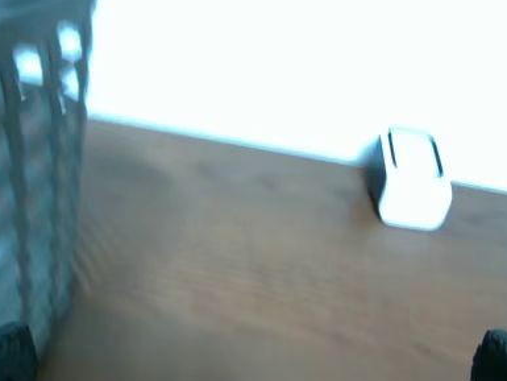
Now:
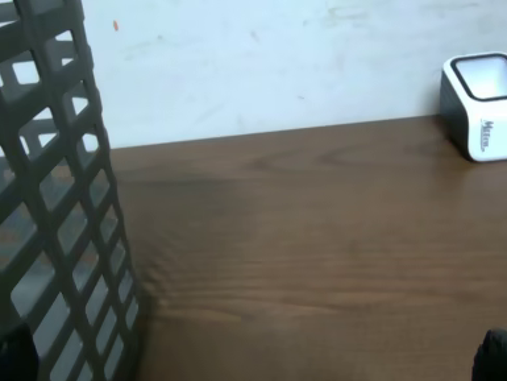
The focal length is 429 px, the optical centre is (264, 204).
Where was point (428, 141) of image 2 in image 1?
[351, 190]
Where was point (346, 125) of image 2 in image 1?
[288, 153]
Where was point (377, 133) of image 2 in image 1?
[311, 169]
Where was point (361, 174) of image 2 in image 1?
[287, 204]
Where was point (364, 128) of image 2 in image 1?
[302, 160]
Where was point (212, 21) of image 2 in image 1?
[194, 24]
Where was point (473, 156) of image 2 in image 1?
[382, 216]
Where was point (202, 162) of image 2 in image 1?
[148, 150]
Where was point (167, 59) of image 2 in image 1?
[141, 44]
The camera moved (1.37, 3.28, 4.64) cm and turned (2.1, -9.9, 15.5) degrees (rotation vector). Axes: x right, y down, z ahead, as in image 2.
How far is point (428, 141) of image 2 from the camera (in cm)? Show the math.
Match in image 1: (351, 190)
Lens distortion: small
Without the rotation = (351, 190) rotated by (-2.1, 9.9, -15.5) degrees = (425, 171)
Disparity in y = 171 − 141 = 30 px
Pixels from centre = 171 − 204 = -33 px
Depth = (focal length × move down − pixels from centre × move ahead) / disparity = (429 × 3.28 − (-33) × 4.64) / 30 = (1407.12 − (-153.12)) / 30 = 1560.24 / 30 = 52.0 cm
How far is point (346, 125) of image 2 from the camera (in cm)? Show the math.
Match in image 1: (288, 153)
Lens distortion: small
Without the rotation = (288, 153) rotated by (-2.1, 9.9, -15.5) degrees = (350, 153)
Disparity in y = 153 − 125 = 28 px
Pixels from centre = 153 − 204 = -51 px
Depth = (focal length × move down − pixels from centre × move ahead) / disparity = (429 × 3.28 − (-51) × 4.64) / 28 = (1407.12 − (-236.64)) / 28 = 1643.76 / 28 = 58.7 cm
